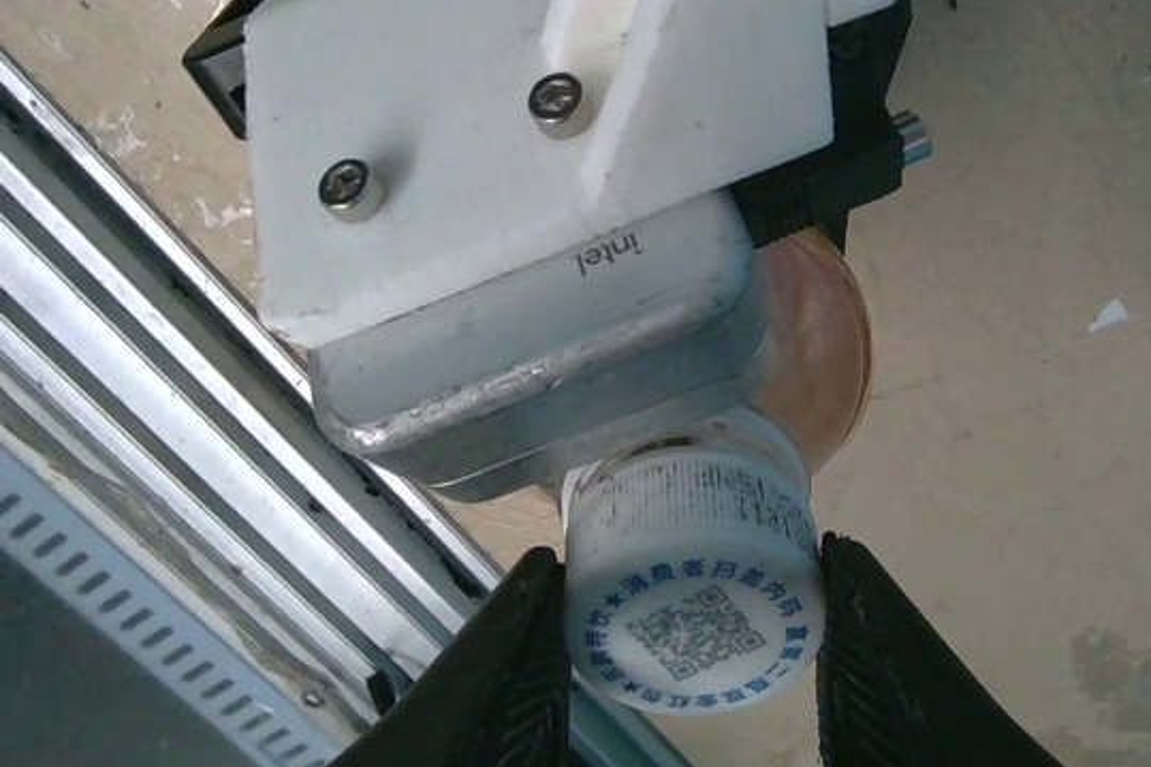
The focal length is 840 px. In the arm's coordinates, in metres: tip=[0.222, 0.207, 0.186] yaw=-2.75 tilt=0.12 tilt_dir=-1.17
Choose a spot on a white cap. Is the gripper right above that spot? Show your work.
White cap: at (695, 609)
Where the gripper would land: (696, 585)
Gap right in the picture ~ 0.000 m
Gap up in the picture ~ 0.001 m
Picture right, in the arm's axes = (cos(yaw), sin(yaw)) = (cos(-2.75), sin(-2.75)) = (-0.924, -0.382)
Picture up, in the arm's axes = (-sin(yaw), cos(yaw)) = (0.382, -0.924)
Move = gap right * picture right + gap up * picture up = 0.000 * (-0.924, -0.382) + 0.001 * (0.382, -0.924) = (0.000, -0.001) m
New position = tip + move = (0.222, 0.207) + (0.000, -0.001) = (0.222, 0.206) m
Distance to move = sqrt(0.000**2 + (-0.001)**2) = 0.001 m
Lined up (within 0.02 m)? 0.001 < 0.02, so yes
